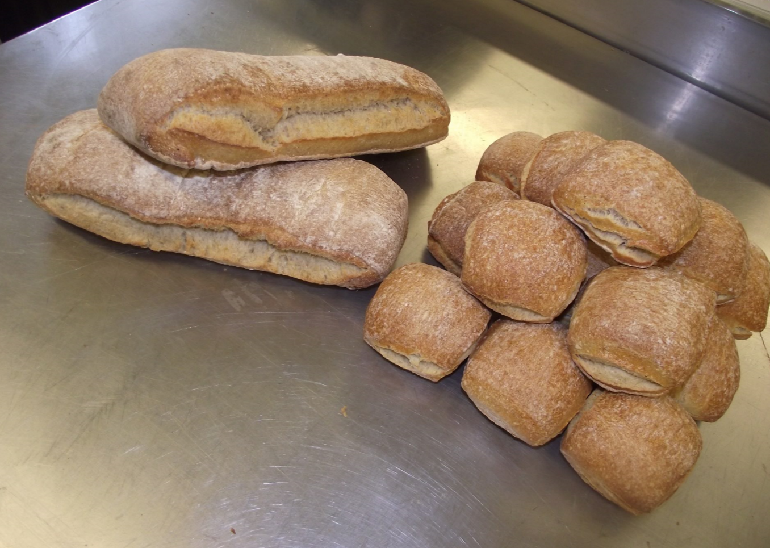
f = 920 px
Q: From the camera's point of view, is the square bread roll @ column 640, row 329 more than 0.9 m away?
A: no
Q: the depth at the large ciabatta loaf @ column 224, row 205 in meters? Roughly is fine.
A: 0.66 m
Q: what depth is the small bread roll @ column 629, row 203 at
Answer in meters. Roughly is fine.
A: 0.59 m
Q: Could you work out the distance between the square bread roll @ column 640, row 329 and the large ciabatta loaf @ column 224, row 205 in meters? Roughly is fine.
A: 0.30 m
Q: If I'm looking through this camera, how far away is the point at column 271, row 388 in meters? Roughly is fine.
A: 0.63 m
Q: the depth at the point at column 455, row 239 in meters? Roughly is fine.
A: 0.67 m
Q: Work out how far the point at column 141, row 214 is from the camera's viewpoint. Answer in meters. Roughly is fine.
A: 0.65 m
